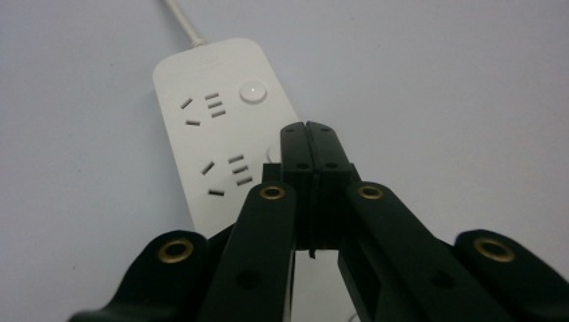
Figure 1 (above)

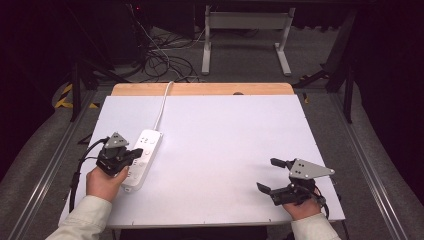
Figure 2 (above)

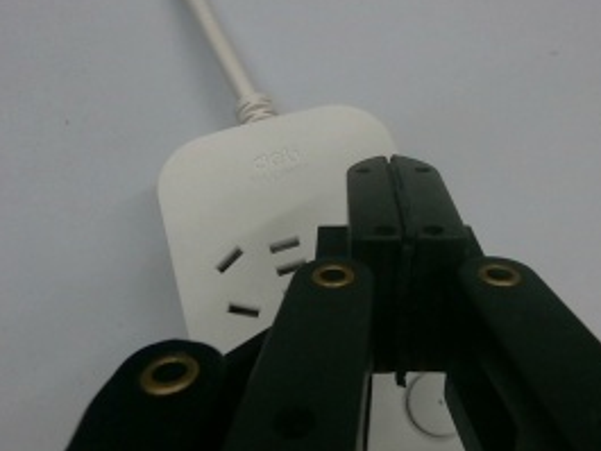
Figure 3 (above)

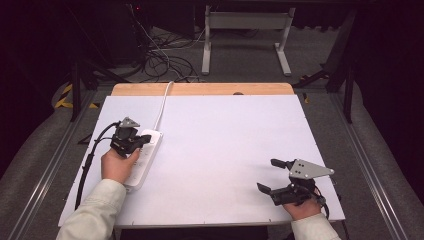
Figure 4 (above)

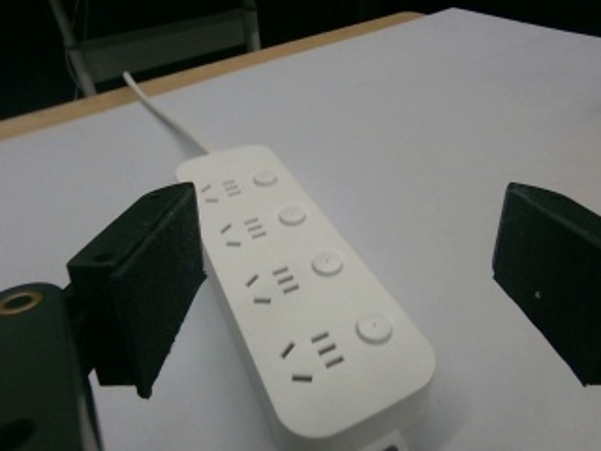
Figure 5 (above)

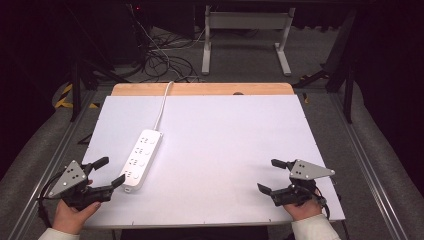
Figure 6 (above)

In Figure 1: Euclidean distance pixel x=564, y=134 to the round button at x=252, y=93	20.5 cm
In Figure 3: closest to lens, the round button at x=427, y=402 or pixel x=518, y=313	Pixel x=518, y=313
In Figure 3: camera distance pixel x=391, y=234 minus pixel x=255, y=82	-11.4 cm
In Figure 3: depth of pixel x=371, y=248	8.1 cm
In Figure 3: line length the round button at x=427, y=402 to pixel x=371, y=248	5.5 cm
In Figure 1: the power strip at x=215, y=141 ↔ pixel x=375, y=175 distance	9.7 cm
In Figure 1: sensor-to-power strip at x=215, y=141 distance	15.2 cm
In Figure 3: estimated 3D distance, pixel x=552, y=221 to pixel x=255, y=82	12.4 cm
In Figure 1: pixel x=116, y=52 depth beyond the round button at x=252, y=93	5.7 cm
